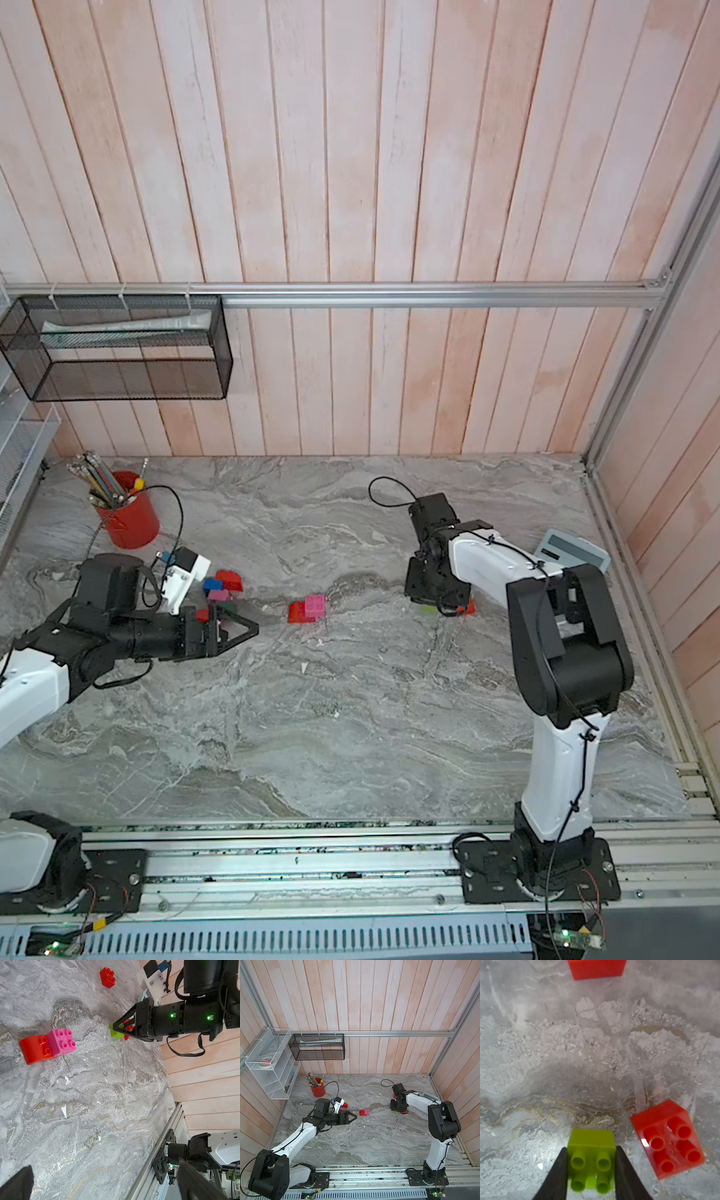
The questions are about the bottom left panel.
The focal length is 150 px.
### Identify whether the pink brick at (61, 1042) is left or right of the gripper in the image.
left

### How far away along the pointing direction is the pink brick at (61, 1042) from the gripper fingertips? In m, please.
0.151

